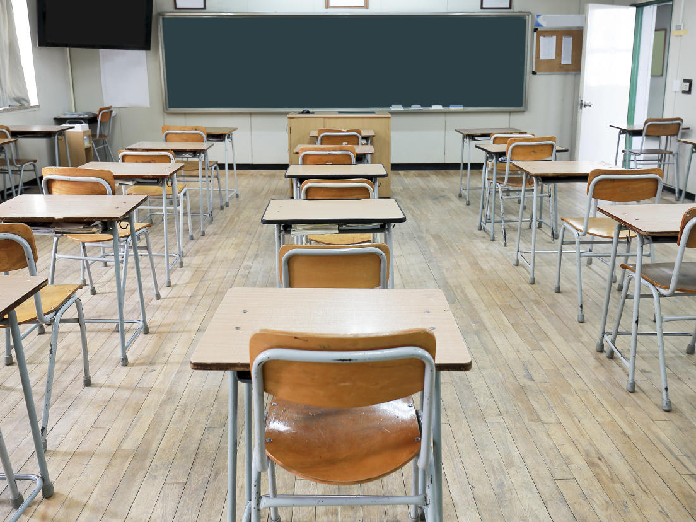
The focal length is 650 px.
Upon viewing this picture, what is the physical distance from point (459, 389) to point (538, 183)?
7.02 ft

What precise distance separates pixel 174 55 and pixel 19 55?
209 centimetres

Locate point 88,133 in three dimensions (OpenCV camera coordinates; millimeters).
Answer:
(-3438, -1683, 8542)

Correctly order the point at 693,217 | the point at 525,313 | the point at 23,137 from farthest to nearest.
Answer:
1. the point at 23,137
2. the point at 525,313
3. the point at 693,217

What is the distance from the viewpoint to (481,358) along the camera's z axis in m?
3.35

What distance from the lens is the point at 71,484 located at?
90.7 inches

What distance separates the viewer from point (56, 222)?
299 cm

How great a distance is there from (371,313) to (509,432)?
117cm

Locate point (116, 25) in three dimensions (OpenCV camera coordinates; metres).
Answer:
(-3.18, -3.24, 8.88)

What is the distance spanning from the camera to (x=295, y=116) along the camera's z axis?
7471mm

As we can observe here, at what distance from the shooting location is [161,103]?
9.61 meters

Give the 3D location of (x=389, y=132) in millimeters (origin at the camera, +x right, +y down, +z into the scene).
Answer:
(472, -1453, 7326)

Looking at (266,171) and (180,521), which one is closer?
(180,521)

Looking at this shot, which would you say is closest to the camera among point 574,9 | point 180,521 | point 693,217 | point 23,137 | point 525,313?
point 180,521

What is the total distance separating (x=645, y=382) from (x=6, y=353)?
3152mm

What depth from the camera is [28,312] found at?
264cm

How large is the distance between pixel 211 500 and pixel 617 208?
2.26m

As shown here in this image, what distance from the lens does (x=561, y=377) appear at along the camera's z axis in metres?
3.14

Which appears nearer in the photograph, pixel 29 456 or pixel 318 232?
pixel 29 456

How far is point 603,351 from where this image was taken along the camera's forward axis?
11.3ft

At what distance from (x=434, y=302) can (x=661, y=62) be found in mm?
9404

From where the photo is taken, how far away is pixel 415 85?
9.47m
